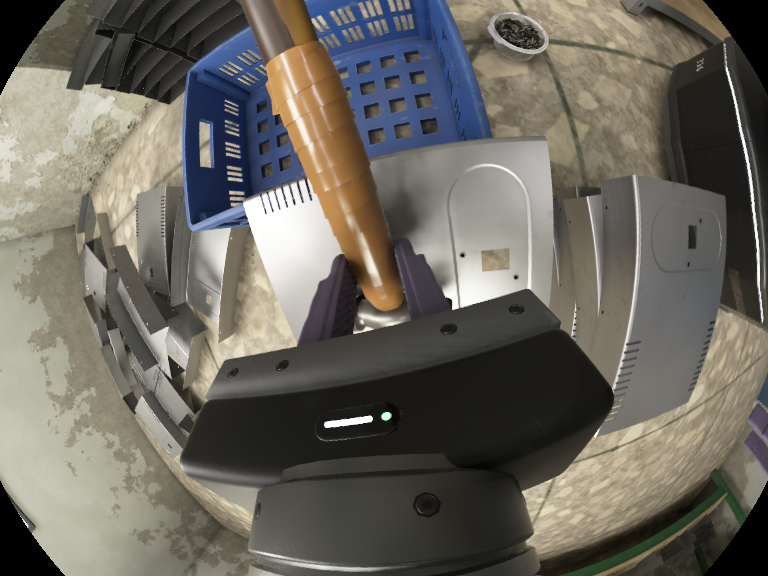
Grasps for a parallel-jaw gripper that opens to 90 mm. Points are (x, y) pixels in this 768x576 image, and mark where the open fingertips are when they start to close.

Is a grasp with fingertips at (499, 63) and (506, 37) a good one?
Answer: Yes

